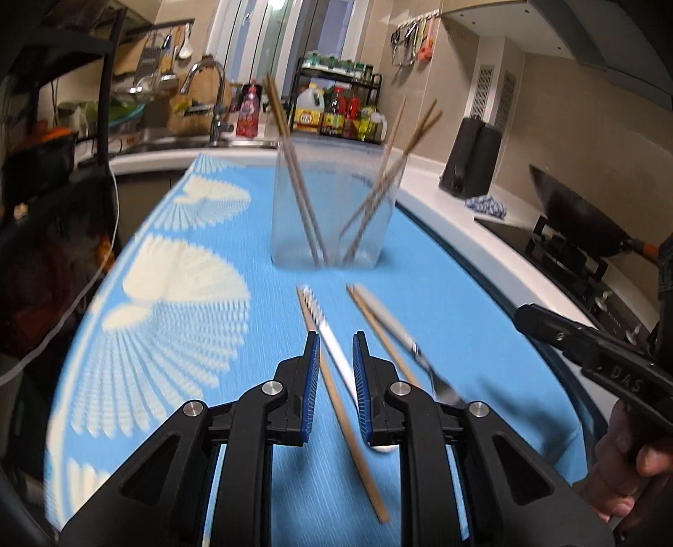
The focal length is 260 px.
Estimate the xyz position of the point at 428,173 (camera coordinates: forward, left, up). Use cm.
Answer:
(93.2, -36.3, 39.7)

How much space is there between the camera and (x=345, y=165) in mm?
263

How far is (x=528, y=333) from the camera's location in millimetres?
136

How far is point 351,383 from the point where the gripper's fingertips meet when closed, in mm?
80

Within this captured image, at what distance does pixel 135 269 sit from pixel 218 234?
13.8cm

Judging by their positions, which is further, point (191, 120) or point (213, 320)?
point (191, 120)

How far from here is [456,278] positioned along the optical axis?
0.372 m

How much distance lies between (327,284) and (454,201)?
0.492 meters

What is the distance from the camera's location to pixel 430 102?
782 millimetres

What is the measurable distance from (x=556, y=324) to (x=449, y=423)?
0.120m

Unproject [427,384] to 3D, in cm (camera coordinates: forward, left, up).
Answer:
(20.4, -7.9, -9.8)

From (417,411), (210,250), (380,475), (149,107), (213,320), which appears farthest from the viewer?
(149,107)

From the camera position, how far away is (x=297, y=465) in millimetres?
132

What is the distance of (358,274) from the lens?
331 mm

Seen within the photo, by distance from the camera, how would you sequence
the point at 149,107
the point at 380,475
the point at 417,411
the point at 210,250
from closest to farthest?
the point at 417,411 < the point at 380,475 < the point at 210,250 < the point at 149,107

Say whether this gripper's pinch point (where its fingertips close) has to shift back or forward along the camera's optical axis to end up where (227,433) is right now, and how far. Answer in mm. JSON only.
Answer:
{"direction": "back", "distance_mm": 69}

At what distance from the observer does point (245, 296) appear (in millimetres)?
257

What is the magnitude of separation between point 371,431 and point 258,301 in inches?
8.35

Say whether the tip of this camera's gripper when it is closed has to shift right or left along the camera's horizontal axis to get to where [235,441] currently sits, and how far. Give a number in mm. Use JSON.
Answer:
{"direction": "left", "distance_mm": 26}

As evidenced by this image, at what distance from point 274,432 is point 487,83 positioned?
1.178 meters

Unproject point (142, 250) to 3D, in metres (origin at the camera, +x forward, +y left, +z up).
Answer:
(0.261, 0.247, 0.029)

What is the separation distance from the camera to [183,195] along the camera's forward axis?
0.416 metres

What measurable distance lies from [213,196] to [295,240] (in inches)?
10.71

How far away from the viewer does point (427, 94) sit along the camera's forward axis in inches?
30.00

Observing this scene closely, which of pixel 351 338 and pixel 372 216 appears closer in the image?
pixel 351 338

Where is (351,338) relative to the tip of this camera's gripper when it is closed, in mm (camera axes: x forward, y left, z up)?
(108, -14, -26)

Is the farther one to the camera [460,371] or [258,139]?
[258,139]
